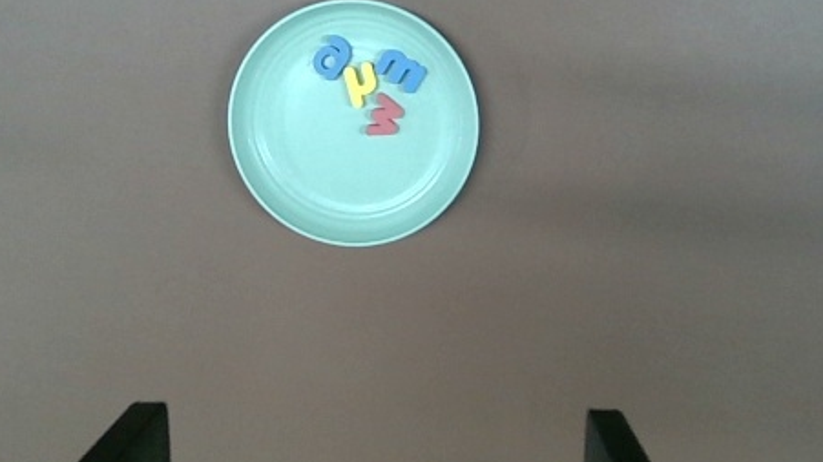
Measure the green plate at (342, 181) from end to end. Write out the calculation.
True size ≈ 19.9 cm
Endpoints: (229, 123), (479, 123)
Apparent size = 479 - 229 = 250 px
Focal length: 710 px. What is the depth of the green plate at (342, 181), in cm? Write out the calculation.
Distance = focal length × true size / apparent size = 710 × 19.9 / 250 = 56.5 cm
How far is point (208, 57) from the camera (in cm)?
57.3
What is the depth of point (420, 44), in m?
0.562
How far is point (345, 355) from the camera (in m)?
0.638
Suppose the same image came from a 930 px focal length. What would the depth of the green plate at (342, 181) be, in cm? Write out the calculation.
Distance = focal length × true size / apparent size = 930 × 19.9 / 250 = 74.0 cm
